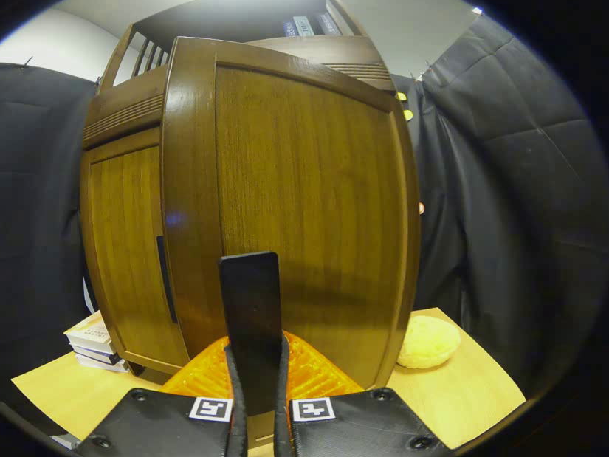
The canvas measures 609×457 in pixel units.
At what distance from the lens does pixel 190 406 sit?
5.0 centimetres

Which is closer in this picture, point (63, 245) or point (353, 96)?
point (353, 96)

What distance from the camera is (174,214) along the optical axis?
12.7 centimetres

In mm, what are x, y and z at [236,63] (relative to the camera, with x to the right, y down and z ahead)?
(-44, -146, 136)

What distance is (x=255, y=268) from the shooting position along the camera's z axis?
11.2 centimetres

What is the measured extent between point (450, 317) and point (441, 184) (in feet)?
2.360

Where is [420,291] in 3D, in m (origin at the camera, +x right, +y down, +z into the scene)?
(0.625, 0.362, 1.116)

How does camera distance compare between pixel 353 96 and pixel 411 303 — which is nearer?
pixel 353 96

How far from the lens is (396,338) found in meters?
0.294

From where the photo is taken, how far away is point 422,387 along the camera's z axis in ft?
1.265

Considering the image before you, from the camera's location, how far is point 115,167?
28.9 cm

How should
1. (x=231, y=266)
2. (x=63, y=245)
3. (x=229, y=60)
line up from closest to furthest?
1. (x=231, y=266)
2. (x=229, y=60)
3. (x=63, y=245)

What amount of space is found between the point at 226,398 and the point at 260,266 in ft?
0.232

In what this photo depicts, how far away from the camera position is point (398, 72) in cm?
114.9

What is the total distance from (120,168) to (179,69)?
276 millimetres

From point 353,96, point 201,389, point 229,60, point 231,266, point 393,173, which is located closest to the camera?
point 201,389

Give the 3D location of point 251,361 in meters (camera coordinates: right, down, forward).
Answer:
(-0.025, 0.079, 0.105)

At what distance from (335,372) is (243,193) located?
0.131 meters

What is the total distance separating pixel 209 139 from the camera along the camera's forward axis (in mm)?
134

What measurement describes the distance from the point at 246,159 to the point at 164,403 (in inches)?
6.23

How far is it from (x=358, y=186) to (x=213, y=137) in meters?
0.141

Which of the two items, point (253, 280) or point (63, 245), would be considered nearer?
point (253, 280)

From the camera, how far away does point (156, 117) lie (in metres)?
0.278
